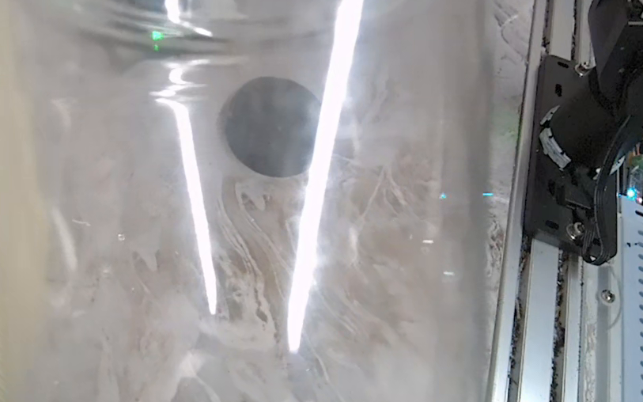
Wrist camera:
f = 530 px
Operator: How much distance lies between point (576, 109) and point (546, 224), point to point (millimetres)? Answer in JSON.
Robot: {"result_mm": 86}
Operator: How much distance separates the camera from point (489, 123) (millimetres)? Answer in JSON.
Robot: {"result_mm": 474}
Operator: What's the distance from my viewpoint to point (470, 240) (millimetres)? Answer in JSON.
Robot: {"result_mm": 393}
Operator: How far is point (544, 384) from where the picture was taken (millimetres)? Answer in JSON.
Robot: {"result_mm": 391}
